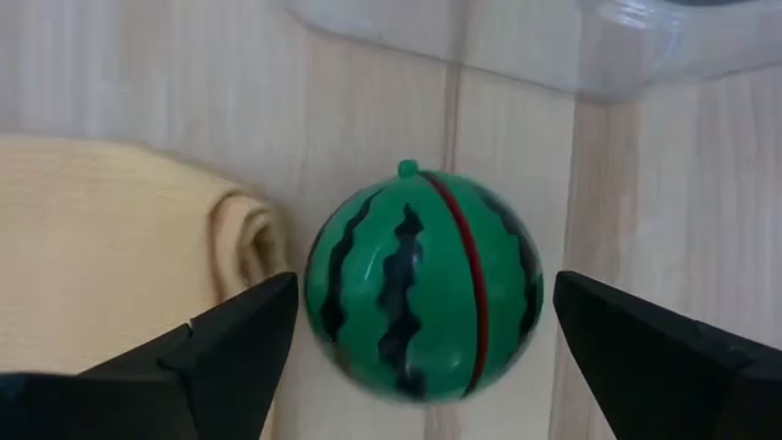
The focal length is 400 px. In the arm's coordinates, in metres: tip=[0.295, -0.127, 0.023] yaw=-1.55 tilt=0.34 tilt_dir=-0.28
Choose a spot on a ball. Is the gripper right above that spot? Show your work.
Ball: at (424, 275)
Where the gripper would land: (430, 292)
Gap right in the image ≈ -0.007 m
Gap up in the image ≈ 0.008 m
Image right, in the arm's axes = (cos(yaw), sin(yaw)) = (cos(-1.55), sin(-1.55)) = (0.021, -1.000)
Image up, in the arm's axes = (-sin(yaw), cos(yaw)) = (1.000, 0.021)
Move = gap right · image right + gap up · image up = -0.007 · (0.021, -1.000) + 0.008 · (1.000, 0.021) = (0.008, 0.007) m
Goal = tip + move = (0.295, -0.127) + (0.008, 0.007) = (0.303, -0.120) m
Distance to move = √(0.008² + 0.007²) = 0.011 m
Lined up (within 0.02 m)? 0.011 < 0.02, so yes
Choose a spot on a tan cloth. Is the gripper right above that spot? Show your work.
Tan cloth: at (139, 238)
Where the gripper would land: (430, 292)
Gap right in the image ≈ -0.085 m
Gap up in the image ≈ 0.015 m
Image right, in the arm's axes = (cos(yaw), sin(yaw)) = (cos(-1.55), sin(-1.55)) = (0.021, -1.000)
Image up, in the arm's axes = (-sin(yaw), cos(yaw)) = (1.000, 0.021)
Move = gap right · image right + gap up · image up = -0.085 · (0.021, -1.000) + 0.015 · (1.000, 0.021) = (0.013, 0.085) m
Goal = tip + move = (0.295, -0.127) + (0.013, 0.085) = (0.308, -0.042) m
Distance to move = √(0.013² + 0.085²) = 0.086 m
Lined up (within 0.02 m)? 0.086 ≥ 0.02, so no
